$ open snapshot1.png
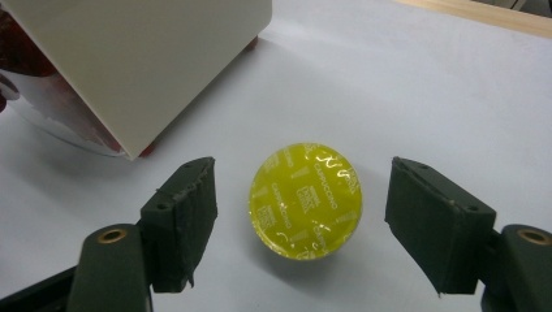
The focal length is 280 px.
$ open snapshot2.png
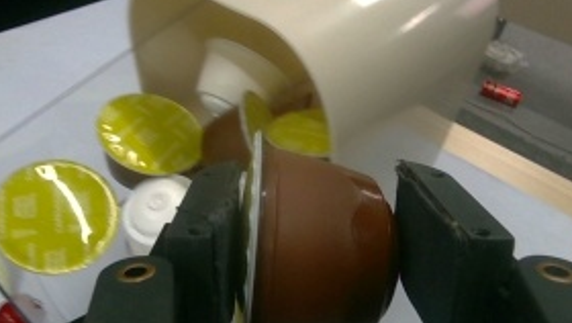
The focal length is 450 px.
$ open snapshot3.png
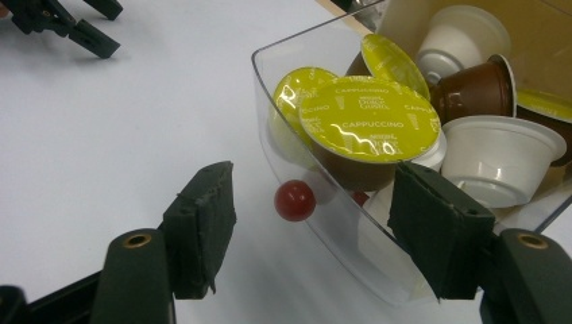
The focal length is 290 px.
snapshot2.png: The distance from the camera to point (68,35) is 51.3 cm.
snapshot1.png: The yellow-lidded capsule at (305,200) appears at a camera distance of 12.6 cm.
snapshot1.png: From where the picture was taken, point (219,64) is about 19.4 cm away.
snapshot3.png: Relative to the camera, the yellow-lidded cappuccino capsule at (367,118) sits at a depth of 10.7 cm.
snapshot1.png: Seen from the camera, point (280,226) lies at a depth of 12.6 cm.
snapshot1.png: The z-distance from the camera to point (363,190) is 16.8 cm.
